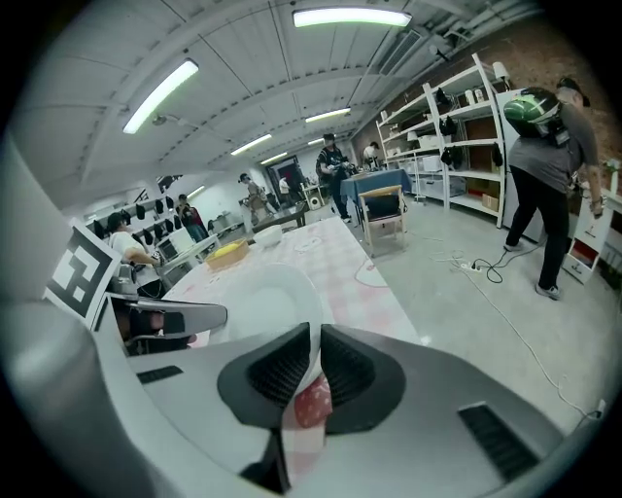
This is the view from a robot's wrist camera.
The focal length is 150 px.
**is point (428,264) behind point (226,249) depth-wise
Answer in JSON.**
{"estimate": true}

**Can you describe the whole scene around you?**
I'm in a large indoor room with a pale ceiling and bright strip lights, where several people are standing or working. In front of my gripper is a table with a pink and white checked cloth, holding a white dish and a container with something yellow in it. On the right there are white shelves, a wooden-framed chair by a table with a blue cloth, and cables running across the floor.

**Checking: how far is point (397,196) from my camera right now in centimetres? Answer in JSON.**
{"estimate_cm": 123.3}

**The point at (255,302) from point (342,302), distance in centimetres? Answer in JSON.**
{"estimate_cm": 10.9}

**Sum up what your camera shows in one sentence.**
A fisheye view past gripper jaws shows a table with a checked cloth in a busy, brightly lit room with people and white shelving.

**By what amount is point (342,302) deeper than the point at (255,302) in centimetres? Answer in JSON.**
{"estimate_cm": 3.5}

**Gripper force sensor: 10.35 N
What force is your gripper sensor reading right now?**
10.35 N

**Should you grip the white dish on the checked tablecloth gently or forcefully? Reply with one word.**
Gently

